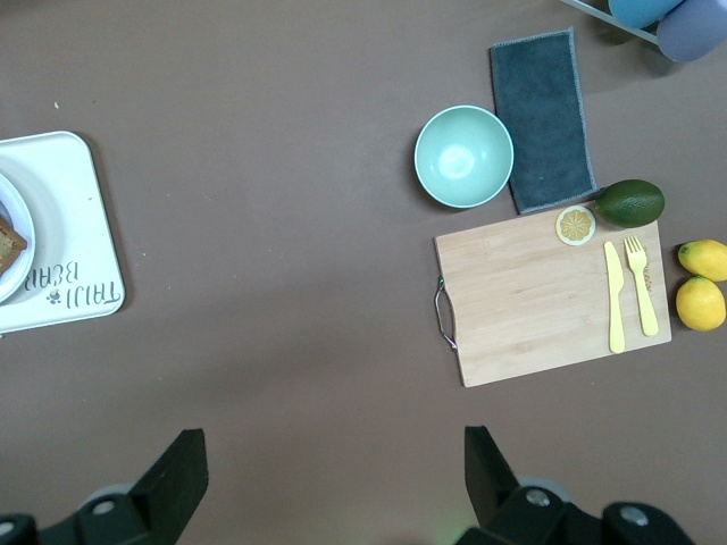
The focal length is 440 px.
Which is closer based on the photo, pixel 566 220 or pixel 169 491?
pixel 169 491

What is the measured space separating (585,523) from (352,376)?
0.581 m

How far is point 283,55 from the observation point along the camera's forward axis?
606 millimetres

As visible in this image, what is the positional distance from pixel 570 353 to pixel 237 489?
55.9 cm

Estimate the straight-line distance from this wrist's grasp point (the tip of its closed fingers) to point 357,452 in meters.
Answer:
0.567

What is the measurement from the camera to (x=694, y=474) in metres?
0.709

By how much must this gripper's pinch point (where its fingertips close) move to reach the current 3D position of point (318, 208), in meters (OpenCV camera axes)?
(-0.058, -0.155, 0.472)

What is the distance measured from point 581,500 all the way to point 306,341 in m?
0.517

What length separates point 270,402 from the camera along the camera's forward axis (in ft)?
2.202

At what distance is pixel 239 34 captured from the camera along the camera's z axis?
600 mm

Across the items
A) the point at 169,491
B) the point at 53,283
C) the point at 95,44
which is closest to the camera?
the point at 169,491

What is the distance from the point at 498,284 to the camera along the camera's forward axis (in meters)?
0.649

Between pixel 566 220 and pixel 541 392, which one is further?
pixel 541 392

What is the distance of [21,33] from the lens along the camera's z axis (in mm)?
592

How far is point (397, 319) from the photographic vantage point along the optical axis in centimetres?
66.1

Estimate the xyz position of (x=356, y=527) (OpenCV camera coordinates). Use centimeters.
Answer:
(-1.6, 40.8, 70.3)

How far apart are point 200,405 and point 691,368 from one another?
2.515 ft

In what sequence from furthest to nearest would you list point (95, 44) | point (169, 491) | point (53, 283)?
point (53, 283) > point (95, 44) > point (169, 491)

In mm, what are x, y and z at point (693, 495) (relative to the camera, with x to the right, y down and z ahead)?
(536, 363, 714)

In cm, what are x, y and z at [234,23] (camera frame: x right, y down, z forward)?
(-18.1, -34.5, 59.8)

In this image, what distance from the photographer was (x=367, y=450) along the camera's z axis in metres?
0.686

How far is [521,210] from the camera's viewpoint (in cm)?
63.8

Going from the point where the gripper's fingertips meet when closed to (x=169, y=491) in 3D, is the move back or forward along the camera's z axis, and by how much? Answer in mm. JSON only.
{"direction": "back", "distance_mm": 44}

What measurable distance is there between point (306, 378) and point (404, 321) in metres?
0.173

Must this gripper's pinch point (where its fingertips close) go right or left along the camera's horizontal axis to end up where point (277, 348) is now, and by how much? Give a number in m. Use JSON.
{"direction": "left", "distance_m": 0.122}

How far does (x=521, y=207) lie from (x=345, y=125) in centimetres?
28.0
